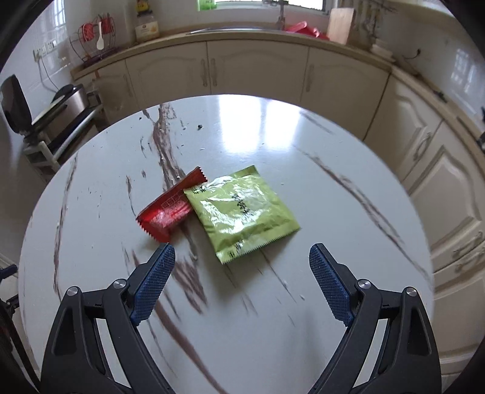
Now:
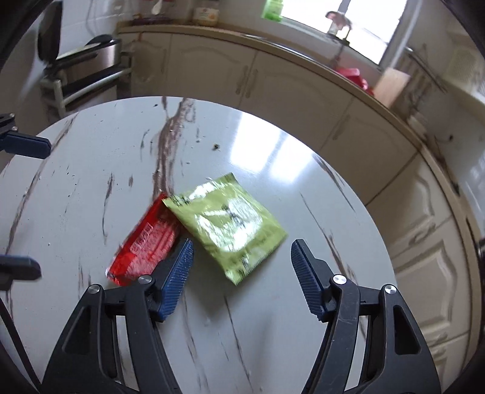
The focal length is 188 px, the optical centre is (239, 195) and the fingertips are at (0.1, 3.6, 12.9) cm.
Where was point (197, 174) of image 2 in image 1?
[192, 149]
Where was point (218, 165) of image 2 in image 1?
[207, 138]
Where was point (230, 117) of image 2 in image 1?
[207, 102]
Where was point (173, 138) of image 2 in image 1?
[165, 134]
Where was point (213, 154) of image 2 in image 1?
[200, 132]
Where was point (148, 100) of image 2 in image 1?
[132, 117]
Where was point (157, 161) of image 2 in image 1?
[158, 153]
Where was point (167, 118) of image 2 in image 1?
[154, 123]
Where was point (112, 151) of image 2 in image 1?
[120, 162]
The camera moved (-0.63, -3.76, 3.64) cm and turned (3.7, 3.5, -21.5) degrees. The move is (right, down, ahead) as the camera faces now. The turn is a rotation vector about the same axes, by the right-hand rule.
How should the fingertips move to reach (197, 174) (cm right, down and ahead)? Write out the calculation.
Same point in image 1: (192, 149)
Lens distortion: too large to triangulate
Depth ≈ 16.7 cm
Right of the camera ≈ -3.8 cm
Down from the camera ≈ -2.0 cm
Offset = (right, down, depth) − fingertips = (-3.8, -2.0, 16.7) − (0.1, 3.6, 12.9) = (-3.9, -5.6, 3.8) cm
Is that point where the fingertips would close? no
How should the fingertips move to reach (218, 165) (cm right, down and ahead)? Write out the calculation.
Same point in image 1: (207, 138)
Lens distortion: too large to triangulate
Depth ≈ 17.9 cm
Right of the camera = (x − centre x) × depth ÷ focal length = (218 − 239) × 17.9 ÷ 188 = -2.0 cm
Down from the camera = (y − centre y) × depth ÷ focal length = (165 − 195) × 17.9 ÷ 188 = -2.9 cm
Offset = (right, down, depth) − fingertips = (-2.0, -2.9, 17.9) − (0.1, 3.6, 12.9) = (-2.1, -6.5, 5.0) cm
Is that point where the fingertips would close? no
